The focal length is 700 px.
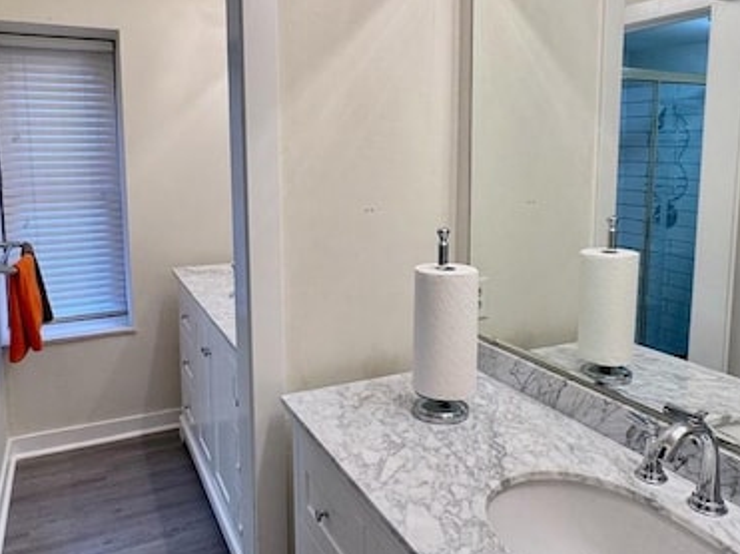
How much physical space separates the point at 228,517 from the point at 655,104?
2.07m

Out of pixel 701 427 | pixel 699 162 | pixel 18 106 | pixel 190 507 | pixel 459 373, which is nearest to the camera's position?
pixel 701 427

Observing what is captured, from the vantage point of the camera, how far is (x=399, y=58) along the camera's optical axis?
180 cm

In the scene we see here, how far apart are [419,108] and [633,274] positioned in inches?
28.6

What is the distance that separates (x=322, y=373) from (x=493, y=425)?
20.5 inches

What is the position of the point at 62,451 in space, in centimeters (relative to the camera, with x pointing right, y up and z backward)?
(-144, -84, -357)

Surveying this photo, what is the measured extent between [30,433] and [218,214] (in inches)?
53.3

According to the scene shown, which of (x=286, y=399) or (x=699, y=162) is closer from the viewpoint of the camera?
(x=699, y=162)

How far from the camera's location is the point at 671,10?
132cm

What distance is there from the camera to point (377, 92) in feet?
5.87

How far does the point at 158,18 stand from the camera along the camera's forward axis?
3.50 m

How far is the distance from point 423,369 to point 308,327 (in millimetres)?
380

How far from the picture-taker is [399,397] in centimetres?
171

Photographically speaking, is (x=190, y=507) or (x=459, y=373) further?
(x=190, y=507)

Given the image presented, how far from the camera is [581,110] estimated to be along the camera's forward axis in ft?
5.25

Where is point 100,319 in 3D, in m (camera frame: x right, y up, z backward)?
(-1.35, -0.22, -3.81)

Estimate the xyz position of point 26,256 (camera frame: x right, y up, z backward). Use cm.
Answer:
(-133, 8, -299)

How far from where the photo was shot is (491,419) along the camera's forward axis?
1.54m

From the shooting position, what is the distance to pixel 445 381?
1.53 meters

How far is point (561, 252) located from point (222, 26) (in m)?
2.56

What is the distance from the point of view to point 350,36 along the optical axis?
174 centimetres

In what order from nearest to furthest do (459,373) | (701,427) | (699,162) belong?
(701,427), (699,162), (459,373)

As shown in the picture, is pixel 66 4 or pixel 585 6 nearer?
pixel 585 6
